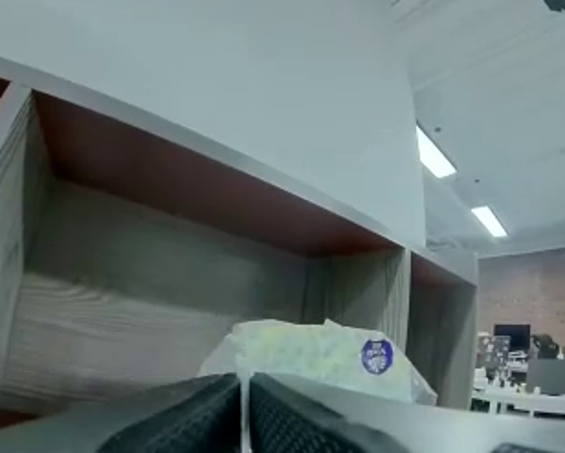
### Using depth, how far is the surface at (x=121, y=325) from the surface at (x=88, y=208)? Reply in plain English.
110 mm or so.

### Quick one: depth of the surface at (x=155, y=213)? Reply in plain English.
246 mm or so.

### depth from camera for the surface at (x=121, y=325)
Reply in plain English.
Approximately 211 mm.

### Along the viewing direction, how far away is the surface at (x=88, y=208)? Reply in plain English.
It's 210 mm away.

### Between the surface at (x=487, y=209) and the surface at (x=6, y=153), how far is it? Reply in plain English.
I'd say 4364 mm.

